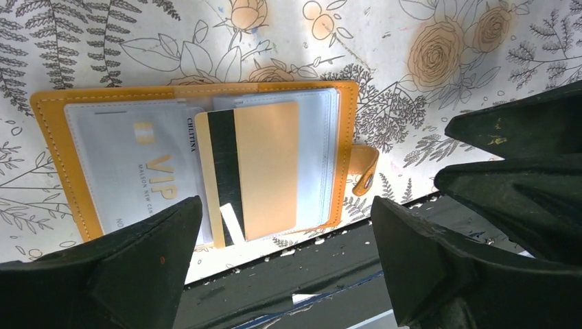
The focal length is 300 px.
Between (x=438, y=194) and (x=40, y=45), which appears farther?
(x=438, y=194)

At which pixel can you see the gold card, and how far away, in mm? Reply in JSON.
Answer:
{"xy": [264, 164], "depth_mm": 177}

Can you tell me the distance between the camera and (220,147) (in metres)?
0.17

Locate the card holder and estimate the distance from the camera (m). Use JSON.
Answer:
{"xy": [52, 138], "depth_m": 0.140}

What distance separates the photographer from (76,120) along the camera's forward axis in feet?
0.46

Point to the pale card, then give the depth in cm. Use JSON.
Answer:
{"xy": [137, 172], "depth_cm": 16.0}

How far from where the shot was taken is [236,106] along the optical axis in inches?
6.16

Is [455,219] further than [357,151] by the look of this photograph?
Yes

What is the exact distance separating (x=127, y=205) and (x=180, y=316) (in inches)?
4.02

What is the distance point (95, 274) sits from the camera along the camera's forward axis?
68 millimetres

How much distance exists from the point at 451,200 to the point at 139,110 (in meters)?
0.24

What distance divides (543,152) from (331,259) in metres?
0.16

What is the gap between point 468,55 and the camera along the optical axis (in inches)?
7.37

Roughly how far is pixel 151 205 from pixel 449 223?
23.9cm

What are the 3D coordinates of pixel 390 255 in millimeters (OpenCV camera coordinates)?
(41, 37, 124)

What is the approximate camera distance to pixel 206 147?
0.16 m

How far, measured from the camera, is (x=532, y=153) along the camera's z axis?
17.4 centimetres

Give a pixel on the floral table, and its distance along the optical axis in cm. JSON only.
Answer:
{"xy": [384, 27], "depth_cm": 16.3}

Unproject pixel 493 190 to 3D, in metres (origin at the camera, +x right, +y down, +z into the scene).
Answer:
(0.096, 0.011, 0.140)

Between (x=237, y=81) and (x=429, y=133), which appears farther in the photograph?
(x=429, y=133)

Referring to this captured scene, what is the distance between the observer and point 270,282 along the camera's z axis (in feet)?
0.74
